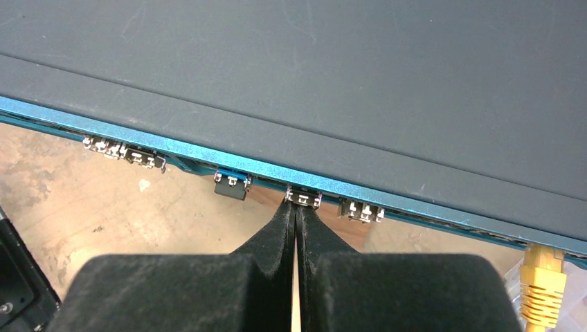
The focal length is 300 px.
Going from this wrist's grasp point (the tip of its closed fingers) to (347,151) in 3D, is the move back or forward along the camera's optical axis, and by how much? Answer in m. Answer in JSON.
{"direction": "back", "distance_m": 0.036}

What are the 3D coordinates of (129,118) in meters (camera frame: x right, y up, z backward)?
(-0.061, 0.019, -0.107)

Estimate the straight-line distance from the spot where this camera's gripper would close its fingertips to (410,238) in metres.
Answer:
0.295

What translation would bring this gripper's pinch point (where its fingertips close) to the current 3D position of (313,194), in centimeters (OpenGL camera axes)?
(0.7, 1.7, 3.1)

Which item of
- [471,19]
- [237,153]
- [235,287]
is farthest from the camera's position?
[471,19]

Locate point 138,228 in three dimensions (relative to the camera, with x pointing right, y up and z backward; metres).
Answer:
(-0.225, -0.082, -0.418)

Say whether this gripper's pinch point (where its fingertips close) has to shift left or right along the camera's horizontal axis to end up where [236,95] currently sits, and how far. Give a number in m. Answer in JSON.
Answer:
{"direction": "left", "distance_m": 0.022}

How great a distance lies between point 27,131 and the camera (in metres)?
0.463

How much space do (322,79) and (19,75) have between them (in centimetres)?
11.0

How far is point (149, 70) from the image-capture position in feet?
0.368

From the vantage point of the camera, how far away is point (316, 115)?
0.114 m

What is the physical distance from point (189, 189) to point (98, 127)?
33.4cm

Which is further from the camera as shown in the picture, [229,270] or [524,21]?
[524,21]

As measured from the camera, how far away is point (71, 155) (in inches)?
17.69

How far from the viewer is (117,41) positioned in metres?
0.114

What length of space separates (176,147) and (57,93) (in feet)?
0.156

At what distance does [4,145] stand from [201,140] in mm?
549

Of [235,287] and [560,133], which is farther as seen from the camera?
[560,133]

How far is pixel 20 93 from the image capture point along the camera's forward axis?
10.6 centimetres

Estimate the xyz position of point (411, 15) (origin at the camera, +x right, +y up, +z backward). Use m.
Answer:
(0.049, 0.067, -0.129)

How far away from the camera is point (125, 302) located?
32 mm

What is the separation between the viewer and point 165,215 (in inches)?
16.53

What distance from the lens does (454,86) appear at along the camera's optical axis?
12.3cm

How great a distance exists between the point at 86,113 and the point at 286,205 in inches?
3.31

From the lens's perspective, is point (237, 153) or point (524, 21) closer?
point (237, 153)

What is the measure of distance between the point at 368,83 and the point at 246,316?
0.106 m

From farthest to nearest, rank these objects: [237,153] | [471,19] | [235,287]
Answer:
[471,19] > [237,153] > [235,287]
